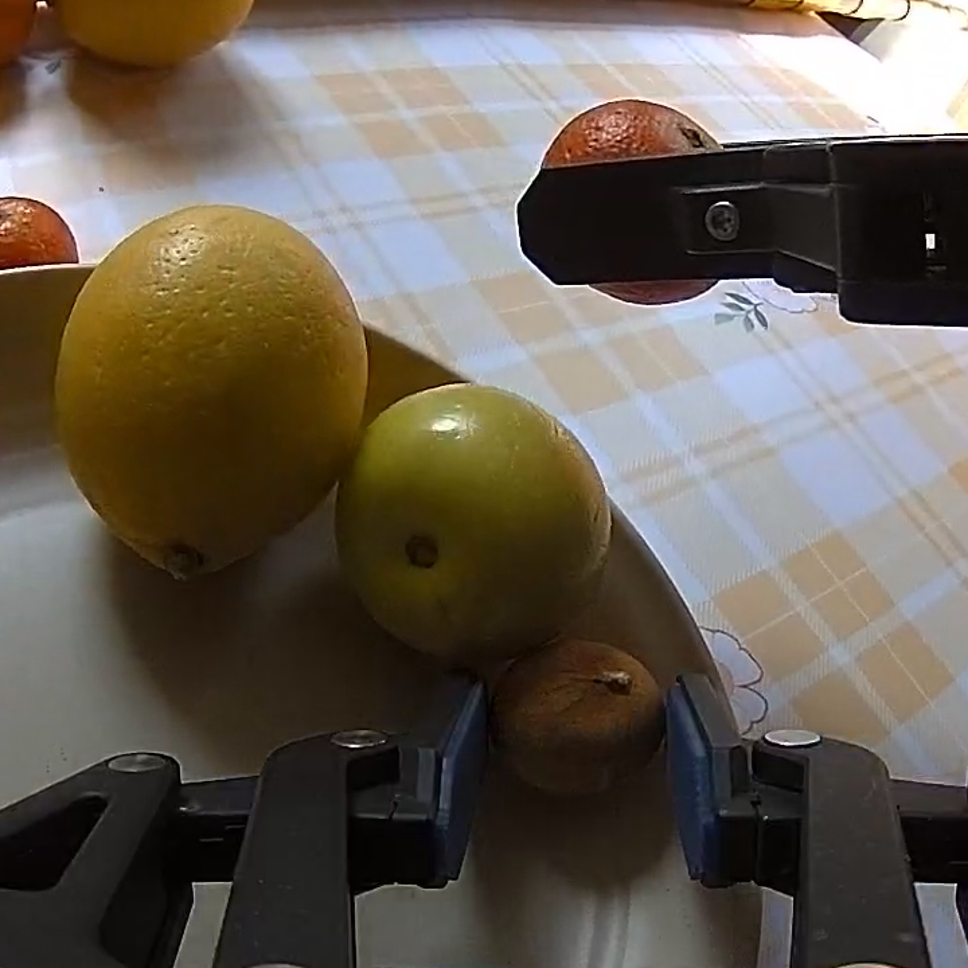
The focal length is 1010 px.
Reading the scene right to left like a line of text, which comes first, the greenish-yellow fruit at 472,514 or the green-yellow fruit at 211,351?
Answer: The greenish-yellow fruit
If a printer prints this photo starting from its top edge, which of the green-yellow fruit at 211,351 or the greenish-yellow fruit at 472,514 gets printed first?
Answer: The green-yellow fruit
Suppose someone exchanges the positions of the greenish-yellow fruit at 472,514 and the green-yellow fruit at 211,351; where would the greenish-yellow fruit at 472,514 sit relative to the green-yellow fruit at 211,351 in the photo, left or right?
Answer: Left
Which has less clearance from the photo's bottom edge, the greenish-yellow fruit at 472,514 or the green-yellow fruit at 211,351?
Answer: The greenish-yellow fruit
